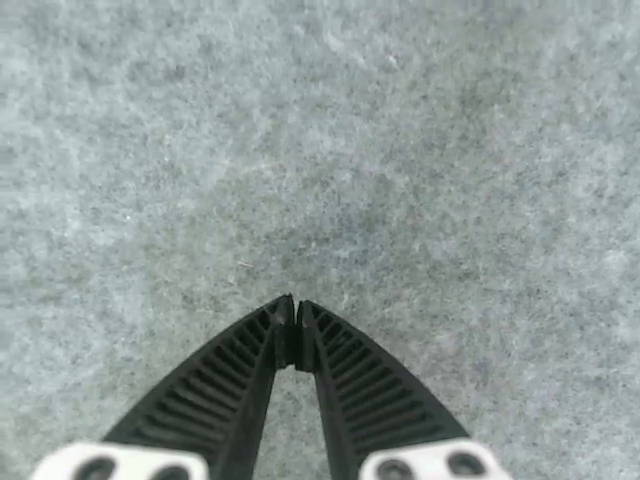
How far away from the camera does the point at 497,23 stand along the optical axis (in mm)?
141

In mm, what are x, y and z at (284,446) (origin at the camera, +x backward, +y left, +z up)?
(-139, 10, -64)

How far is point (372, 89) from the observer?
13.7cm

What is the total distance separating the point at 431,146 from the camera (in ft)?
0.463

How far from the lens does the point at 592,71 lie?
0.146 m

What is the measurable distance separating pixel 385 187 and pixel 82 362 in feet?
0.336

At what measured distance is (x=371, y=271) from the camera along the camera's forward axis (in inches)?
5.56

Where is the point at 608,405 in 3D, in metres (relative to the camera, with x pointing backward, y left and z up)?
(-0.155, -0.100, -0.058)

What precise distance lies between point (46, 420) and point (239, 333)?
0.227 feet

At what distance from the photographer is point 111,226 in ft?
0.429

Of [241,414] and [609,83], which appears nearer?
[241,414]

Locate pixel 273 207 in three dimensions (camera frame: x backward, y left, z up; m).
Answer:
(-0.136, 0.013, 0.008)

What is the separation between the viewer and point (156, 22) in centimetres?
12.9

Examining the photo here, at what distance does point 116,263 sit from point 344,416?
8.1cm

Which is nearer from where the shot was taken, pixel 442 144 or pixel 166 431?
pixel 166 431

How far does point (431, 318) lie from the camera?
0.145 m

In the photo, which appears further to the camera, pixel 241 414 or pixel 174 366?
pixel 174 366

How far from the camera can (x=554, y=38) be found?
14.3 centimetres

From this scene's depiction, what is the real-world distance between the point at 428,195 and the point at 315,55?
54mm

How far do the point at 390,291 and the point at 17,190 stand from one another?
0.367 ft

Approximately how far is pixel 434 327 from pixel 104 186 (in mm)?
108
